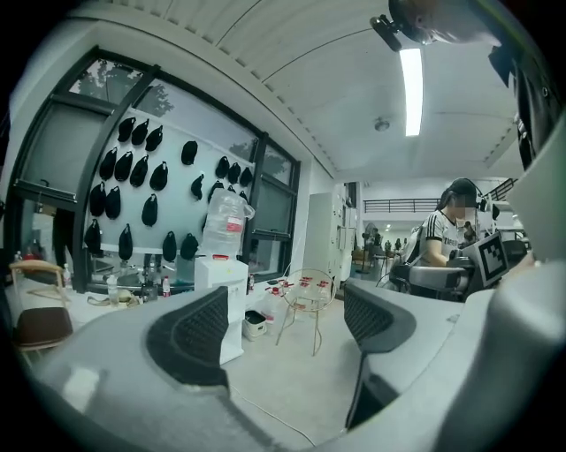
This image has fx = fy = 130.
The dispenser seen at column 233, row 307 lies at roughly 2.8 ft from the camera.
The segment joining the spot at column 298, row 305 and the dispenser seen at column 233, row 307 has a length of 3.1 ft.
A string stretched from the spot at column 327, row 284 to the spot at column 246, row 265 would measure 4.4 ft.
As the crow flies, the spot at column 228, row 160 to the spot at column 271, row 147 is 2.9 ft.
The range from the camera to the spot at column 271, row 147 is 6.7 ft.
